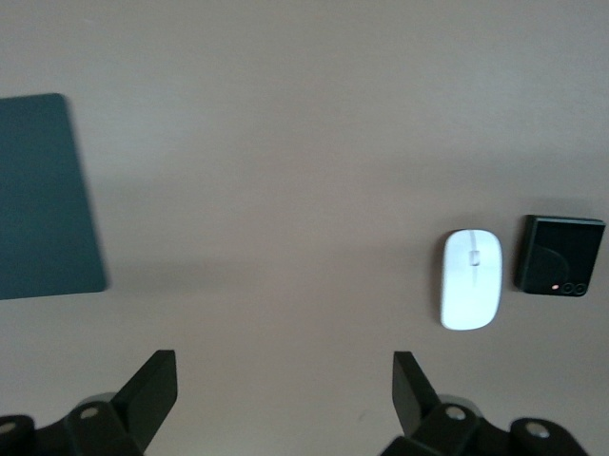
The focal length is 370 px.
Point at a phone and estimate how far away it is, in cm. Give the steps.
Pixel: (561, 254)
Edges: (555, 295), (562, 216)
Span in pixels = sqrt((562 - 555)^2 + (295 - 216)^2) = 79 px
Actual span: about 8.5 cm
Distance from the camera = focal length * actual span / span in pixels = 370 * 8.5 / 79 = 39.8 cm
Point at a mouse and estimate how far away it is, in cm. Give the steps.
Pixel: (471, 280)
Edges: (471, 230), (471, 329)
Span in pixels = 329 - 230 = 99 px
Actual span: about 10.8 cm
Distance from the camera = focal length * actual span / span in pixels = 370 * 10.8 / 99 = 40.4 cm
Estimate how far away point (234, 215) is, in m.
0.383
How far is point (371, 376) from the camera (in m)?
0.427
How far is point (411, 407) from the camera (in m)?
0.123
